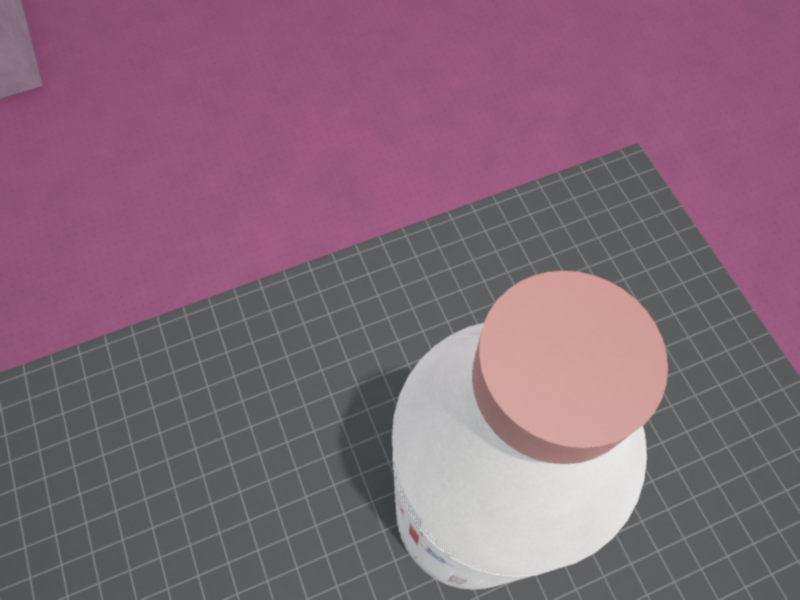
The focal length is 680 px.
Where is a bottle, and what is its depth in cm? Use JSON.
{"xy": [548, 405], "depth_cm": 10.5}
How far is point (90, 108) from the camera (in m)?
1.174
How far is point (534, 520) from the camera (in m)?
0.134
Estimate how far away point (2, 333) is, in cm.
99.9
